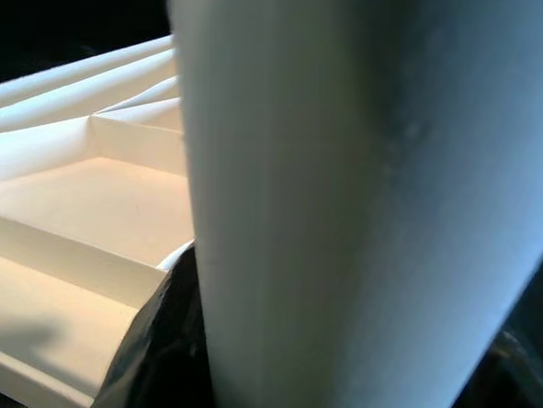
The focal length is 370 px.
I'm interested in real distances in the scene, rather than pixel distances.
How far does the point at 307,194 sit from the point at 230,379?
32 mm

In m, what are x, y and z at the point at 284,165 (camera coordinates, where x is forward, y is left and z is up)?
(0.048, -0.002, 0.005)

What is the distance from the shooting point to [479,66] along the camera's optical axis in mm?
41

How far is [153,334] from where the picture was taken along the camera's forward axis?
0.190ft

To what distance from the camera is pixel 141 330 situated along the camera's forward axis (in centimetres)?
6.0

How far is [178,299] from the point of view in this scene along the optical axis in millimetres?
63

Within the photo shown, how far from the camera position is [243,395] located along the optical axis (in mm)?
58

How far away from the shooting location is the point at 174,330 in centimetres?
5.8

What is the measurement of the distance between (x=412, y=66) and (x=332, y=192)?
0.02 m

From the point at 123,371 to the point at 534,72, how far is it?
0.07m

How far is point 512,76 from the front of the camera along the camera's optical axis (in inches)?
1.66

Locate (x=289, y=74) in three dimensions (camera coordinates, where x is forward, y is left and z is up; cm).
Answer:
(4.3, -0.2, 1.5)

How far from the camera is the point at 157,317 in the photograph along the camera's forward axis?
0.198 ft

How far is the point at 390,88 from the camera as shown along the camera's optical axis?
0.137ft

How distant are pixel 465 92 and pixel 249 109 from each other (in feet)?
0.08

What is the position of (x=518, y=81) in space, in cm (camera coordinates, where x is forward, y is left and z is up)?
(4.3, -2.9, 1.4)

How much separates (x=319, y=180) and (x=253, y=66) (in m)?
0.02
